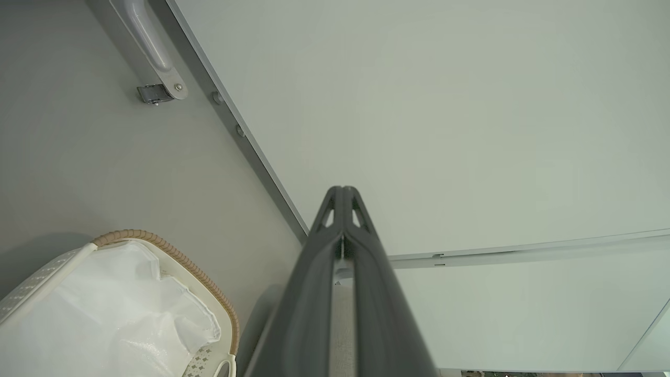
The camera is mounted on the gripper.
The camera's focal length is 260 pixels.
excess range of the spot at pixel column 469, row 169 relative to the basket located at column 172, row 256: 26 cm.
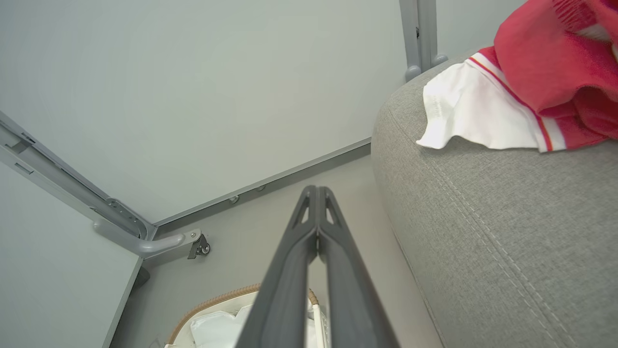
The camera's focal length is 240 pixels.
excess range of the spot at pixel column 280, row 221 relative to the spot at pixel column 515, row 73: 51 cm.
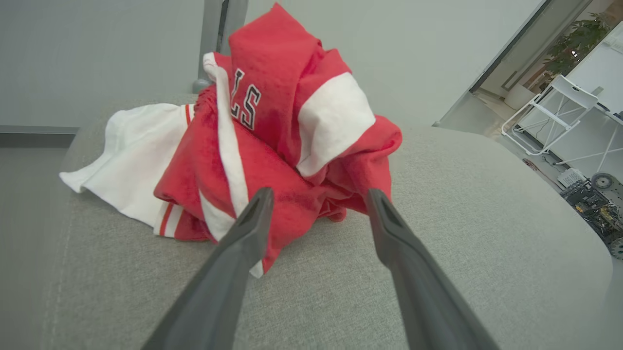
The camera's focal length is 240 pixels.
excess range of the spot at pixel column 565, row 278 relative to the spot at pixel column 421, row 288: 29 cm.
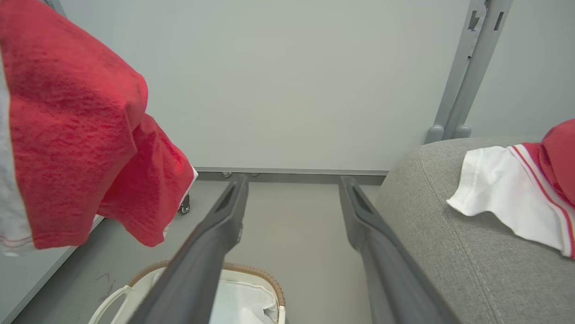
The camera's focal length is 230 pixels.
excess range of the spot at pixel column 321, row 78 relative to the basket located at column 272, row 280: 19 cm.
